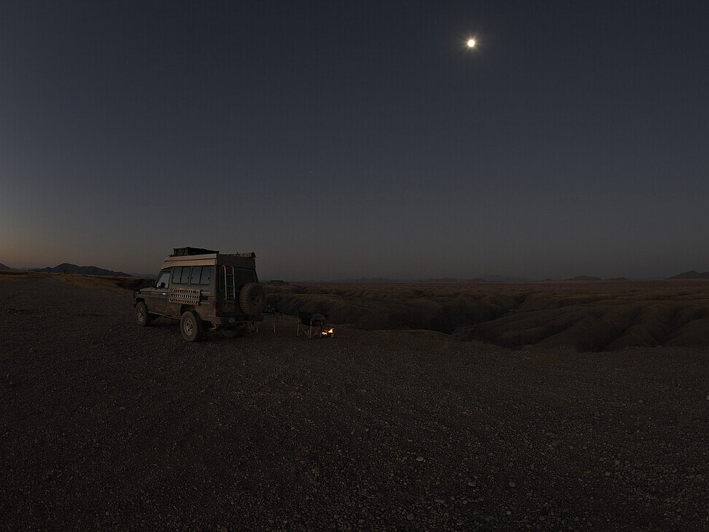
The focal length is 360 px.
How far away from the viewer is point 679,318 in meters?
38.2

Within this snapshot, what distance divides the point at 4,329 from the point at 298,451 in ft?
46.1

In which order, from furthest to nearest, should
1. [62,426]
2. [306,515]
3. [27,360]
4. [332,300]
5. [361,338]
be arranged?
[332,300], [361,338], [27,360], [62,426], [306,515]

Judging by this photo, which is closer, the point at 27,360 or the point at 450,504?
the point at 450,504

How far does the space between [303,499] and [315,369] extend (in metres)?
5.72

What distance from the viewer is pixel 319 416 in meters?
6.69

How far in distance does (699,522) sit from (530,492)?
1.68 metres

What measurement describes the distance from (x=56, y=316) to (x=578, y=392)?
68.0 ft

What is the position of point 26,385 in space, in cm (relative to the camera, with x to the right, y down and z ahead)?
(-691, 255, 781)

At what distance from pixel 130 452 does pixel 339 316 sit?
48135mm

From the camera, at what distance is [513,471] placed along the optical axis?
490 cm

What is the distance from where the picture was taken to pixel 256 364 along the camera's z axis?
1036 cm

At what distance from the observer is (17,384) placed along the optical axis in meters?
7.86

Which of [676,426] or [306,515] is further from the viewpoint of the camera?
[676,426]

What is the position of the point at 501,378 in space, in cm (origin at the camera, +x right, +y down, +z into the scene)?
(390, 300, 938)

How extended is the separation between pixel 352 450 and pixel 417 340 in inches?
421

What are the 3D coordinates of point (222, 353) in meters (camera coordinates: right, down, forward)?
(-4.16, 2.81, 11.52)

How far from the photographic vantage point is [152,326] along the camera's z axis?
16.0m

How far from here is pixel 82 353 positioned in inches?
422

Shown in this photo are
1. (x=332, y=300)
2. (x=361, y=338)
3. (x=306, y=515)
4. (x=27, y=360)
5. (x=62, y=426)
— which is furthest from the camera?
(x=332, y=300)

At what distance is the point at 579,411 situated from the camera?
7009 millimetres

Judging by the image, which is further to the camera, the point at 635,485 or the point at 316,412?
the point at 316,412

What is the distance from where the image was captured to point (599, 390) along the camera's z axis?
8291mm
